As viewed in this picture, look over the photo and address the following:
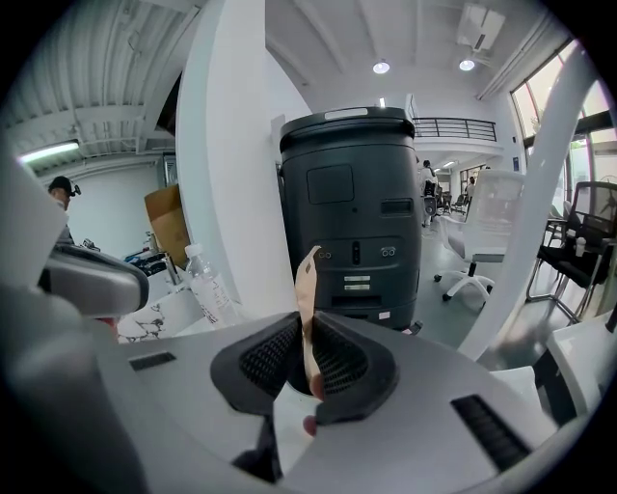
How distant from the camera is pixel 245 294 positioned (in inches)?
14.67

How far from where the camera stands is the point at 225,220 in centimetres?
31.4

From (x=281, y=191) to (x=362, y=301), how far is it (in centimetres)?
55.9

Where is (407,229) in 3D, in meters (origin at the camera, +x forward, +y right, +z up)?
(0.450, 0.339, 0.051)

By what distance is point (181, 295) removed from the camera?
437 mm

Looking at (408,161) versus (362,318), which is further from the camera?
(362,318)

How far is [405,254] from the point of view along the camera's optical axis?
18.76 inches

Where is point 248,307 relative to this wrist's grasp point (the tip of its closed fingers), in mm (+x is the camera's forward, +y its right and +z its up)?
(272, -167, -128)

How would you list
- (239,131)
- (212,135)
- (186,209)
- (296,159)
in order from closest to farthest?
(212,135) → (239,131) → (186,209) → (296,159)

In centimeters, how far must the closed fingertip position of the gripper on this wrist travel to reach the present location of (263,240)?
35.4

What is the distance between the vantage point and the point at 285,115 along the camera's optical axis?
158.9 cm

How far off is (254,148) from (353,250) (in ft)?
1.512

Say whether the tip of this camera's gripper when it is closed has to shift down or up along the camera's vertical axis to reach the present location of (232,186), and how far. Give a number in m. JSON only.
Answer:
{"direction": "up", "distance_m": 0.194}

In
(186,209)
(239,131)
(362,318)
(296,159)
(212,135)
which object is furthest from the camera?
(362,318)

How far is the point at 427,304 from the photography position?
830 mm

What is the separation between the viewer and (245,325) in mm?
79

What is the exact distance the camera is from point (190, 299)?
46.5 cm

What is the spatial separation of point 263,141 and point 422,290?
1.405m

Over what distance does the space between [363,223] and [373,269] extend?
0.589 feet

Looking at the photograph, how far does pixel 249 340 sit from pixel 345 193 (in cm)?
47.1

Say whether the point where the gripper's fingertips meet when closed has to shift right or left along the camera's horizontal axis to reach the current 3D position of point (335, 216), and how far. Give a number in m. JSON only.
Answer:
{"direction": "right", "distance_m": 0.097}

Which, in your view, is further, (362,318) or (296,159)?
(362,318)

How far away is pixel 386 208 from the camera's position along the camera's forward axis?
44.4 centimetres

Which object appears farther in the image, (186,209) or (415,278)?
(415,278)

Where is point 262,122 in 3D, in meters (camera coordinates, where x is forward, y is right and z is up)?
(0.380, -0.152, 0.394)

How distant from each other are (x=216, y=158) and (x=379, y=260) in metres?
0.580

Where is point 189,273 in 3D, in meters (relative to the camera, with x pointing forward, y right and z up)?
(0.214, -0.214, -0.053)
